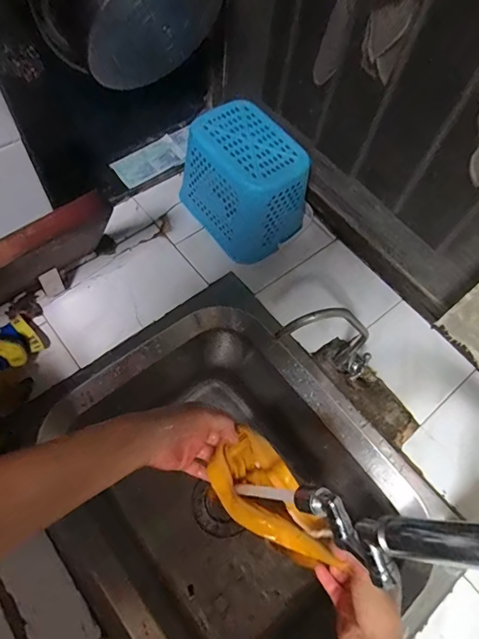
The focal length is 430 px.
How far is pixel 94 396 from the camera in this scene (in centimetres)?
59.4

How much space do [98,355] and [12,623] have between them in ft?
1.029

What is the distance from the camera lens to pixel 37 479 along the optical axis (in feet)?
1.141

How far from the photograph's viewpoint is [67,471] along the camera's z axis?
0.367 metres

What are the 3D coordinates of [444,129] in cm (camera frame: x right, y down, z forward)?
(28.6, -26.7, 60.6)

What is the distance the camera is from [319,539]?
484mm

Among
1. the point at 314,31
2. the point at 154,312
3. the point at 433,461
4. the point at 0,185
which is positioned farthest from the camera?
the point at 314,31

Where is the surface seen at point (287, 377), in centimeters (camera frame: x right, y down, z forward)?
(6.9, 8.3, 62.4)

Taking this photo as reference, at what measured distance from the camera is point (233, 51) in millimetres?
750

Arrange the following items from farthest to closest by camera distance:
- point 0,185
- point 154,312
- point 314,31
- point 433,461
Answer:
point 314,31 → point 154,312 → point 433,461 → point 0,185

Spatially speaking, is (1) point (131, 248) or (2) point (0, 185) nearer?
(2) point (0, 185)

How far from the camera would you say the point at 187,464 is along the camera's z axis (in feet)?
1.571

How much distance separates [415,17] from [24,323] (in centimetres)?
66.1

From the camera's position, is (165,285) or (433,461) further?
(165,285)

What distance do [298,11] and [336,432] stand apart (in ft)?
2.180

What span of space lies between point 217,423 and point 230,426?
1.5cm

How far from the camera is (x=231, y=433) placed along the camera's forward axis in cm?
45.6

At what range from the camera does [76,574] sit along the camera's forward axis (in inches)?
19.36

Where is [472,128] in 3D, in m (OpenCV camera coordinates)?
(0.307, -0.251, 0.570)

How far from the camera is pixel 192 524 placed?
70.8 cm

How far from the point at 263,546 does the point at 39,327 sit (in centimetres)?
48.5

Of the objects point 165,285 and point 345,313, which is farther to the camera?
point 165,285

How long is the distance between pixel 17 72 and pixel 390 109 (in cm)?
50.8
